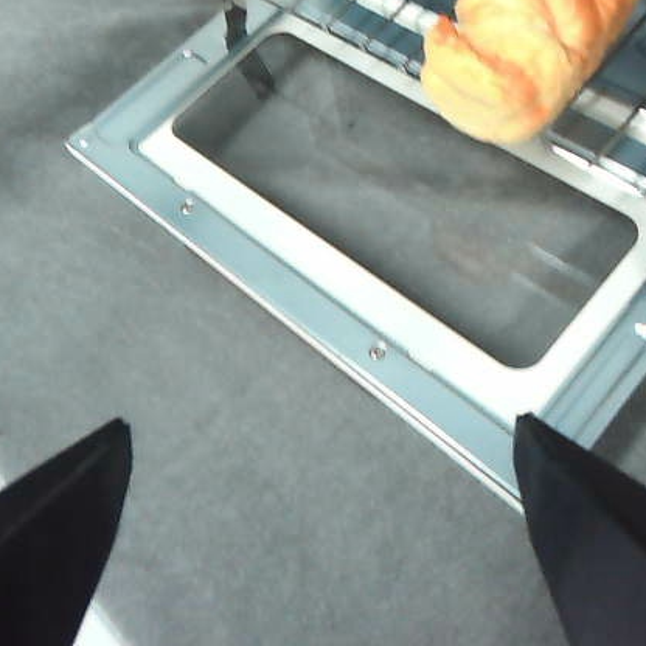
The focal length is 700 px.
[request] how far left or right do the fingers have to go to be in line with the twisted loaf
[reply] right by 7.9 cm
[request] How far does the hand need to go straight ahead to be even with the twisted loaf?
[reply] 16.4 cm
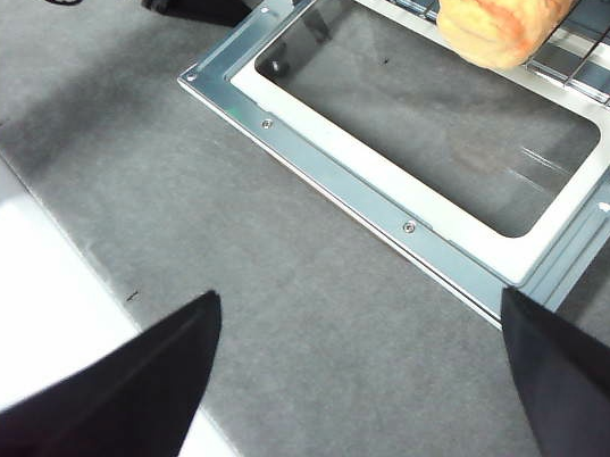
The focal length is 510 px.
[request] how far left or right do the fingers have to go to be in line with the white strip @ [56, 309]
[reply] left by 20.4 cm
[request] How far does the hand need to go straight ahead to be even with the white strip @ [56, 309]?
[reply] 18.8 cm
